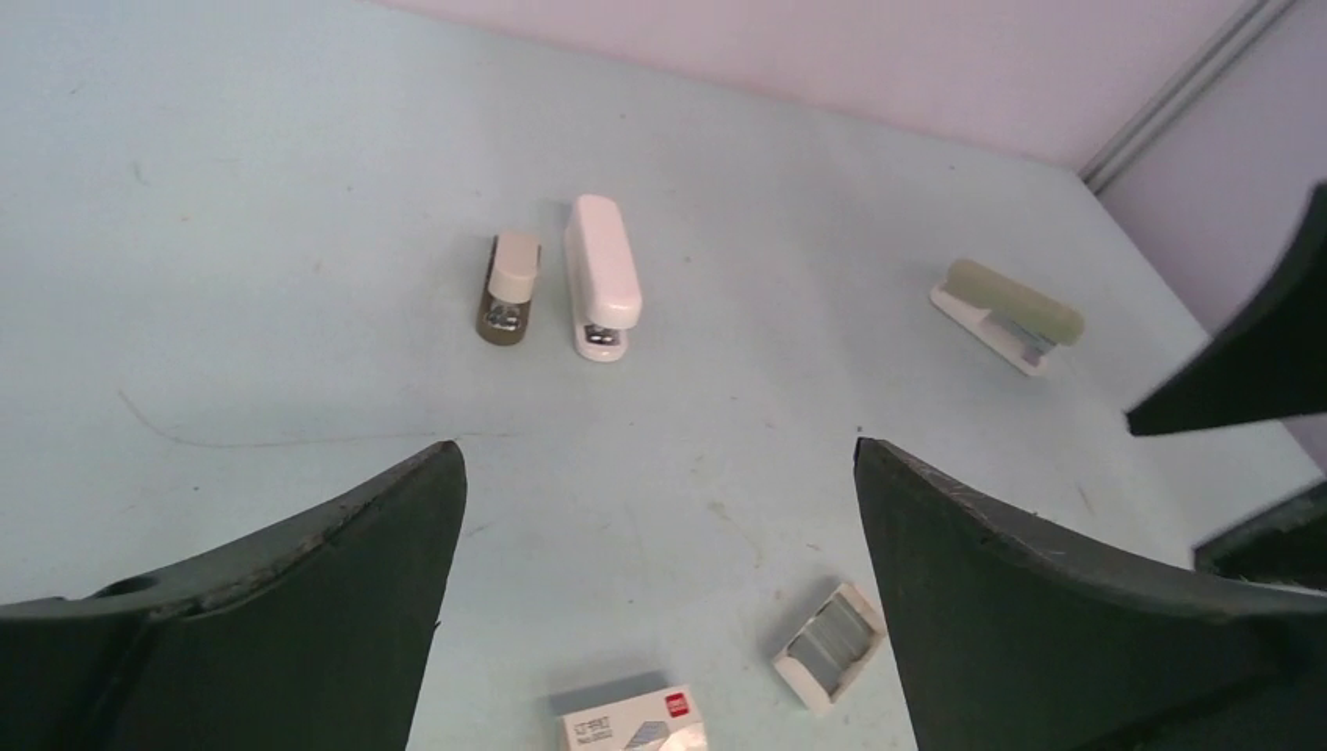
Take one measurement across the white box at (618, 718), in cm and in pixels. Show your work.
Actual size ≈ 5.5 cm
Endpoints: (562, 718), (701, 718)
Size in the image = 701 - 562 = 139 px
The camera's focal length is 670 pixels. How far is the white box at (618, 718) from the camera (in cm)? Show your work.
Depth = focal length × actual size / size in the image = 670 × 5.5 / 139 = 26.5 cm
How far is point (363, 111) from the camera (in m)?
0.442
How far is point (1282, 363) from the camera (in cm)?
28.2
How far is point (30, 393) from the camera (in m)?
0.272
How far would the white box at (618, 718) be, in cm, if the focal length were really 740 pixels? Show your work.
Depth = focal length × actual size / size in the image = 740 × 5.5 / 139 = 29.3 cm
